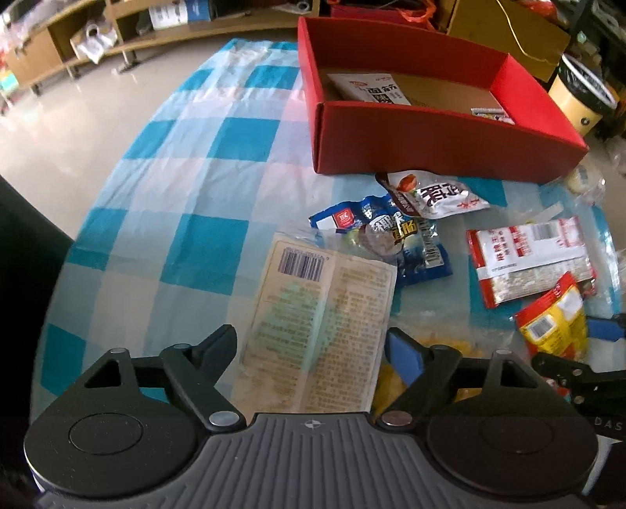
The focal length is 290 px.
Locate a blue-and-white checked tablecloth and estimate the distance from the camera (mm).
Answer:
(196,157), 229 mm

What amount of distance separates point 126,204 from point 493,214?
0.317 m

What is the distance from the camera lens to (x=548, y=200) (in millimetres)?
234

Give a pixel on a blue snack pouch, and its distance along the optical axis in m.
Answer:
[391,235], 0.188 m

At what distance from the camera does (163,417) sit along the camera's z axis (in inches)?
2.20

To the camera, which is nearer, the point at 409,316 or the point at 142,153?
the point at 409,316

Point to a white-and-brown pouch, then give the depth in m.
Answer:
(434, 194), 0.204 m

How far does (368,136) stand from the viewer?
0.186m

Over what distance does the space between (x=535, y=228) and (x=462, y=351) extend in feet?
0.414

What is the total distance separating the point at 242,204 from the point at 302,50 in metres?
0.168

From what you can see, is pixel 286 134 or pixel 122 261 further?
pixel 286 134

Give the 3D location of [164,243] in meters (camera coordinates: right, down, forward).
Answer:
(-0.110, -0.016, 0.197)

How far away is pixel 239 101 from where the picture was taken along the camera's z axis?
260 mm

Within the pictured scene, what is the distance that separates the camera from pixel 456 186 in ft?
0.672

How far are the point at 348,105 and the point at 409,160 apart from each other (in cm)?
7.6

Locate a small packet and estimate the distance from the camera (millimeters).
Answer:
[491,114], 252 millimeters

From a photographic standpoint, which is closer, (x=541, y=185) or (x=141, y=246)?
(x=141, y=246)

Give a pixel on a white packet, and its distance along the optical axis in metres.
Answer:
(376, 90), 0.247 metres

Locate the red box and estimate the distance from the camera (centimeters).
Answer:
[430,137], 18.7 centimeters

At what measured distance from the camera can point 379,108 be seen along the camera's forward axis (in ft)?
0.531

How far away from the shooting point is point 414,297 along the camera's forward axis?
18.9 centimetres

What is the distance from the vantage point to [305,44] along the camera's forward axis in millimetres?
198

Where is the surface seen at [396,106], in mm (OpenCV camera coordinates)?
(53, -101, 163)
